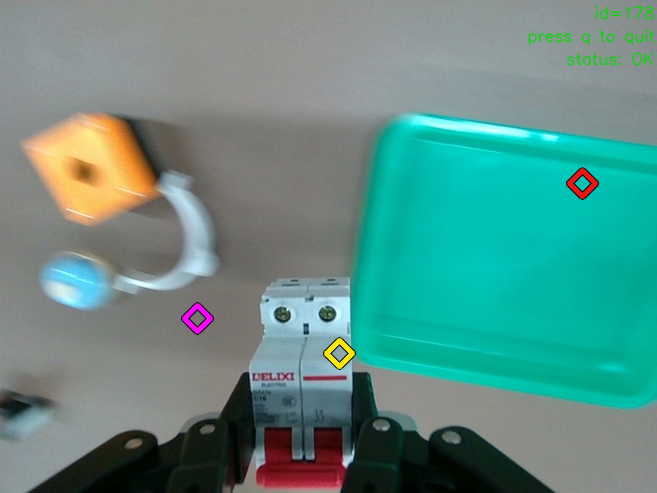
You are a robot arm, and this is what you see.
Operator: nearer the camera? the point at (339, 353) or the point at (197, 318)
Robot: Going with the point at (339, 353).
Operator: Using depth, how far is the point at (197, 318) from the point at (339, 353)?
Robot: approx 361 millimeters
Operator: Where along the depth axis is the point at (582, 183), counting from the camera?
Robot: I'd say 373 millimeters.
